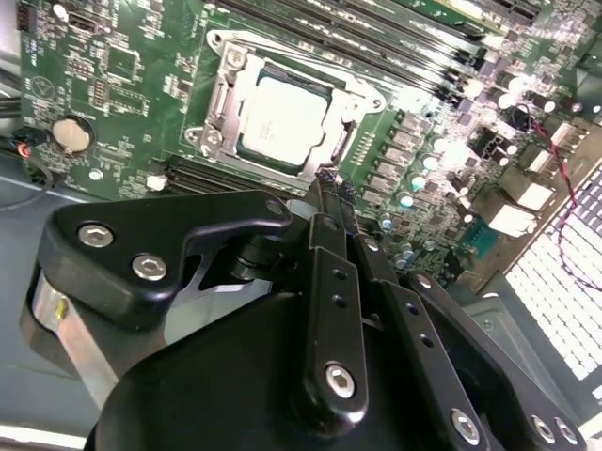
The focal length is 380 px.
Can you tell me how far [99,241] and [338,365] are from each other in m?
0.050

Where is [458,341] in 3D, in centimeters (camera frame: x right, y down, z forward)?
(4.3, 3.2, 10.0)

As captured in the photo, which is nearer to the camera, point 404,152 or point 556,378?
point 556,378

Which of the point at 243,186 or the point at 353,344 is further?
the point at 243,186

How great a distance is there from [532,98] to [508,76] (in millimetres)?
22

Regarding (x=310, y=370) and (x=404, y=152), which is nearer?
(x=310, y=370)

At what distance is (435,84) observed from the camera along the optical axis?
0.205 m

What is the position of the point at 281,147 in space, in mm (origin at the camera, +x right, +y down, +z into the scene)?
(-10, -44, 218)

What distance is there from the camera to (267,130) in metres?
0.213

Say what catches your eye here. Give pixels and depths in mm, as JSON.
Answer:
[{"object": "cpu", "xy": [283, 116], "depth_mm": 209}, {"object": "cover", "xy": [350, 99], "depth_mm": 207}]

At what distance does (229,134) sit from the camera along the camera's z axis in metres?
0.215

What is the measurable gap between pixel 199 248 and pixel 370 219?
178 millimetres

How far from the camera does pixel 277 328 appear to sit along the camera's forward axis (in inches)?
3.04

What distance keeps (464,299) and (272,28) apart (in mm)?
213

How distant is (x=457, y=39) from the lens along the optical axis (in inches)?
7.57

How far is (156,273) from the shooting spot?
71 mm

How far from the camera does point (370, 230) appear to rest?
0.254m

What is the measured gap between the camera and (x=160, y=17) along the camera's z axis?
18.9cm
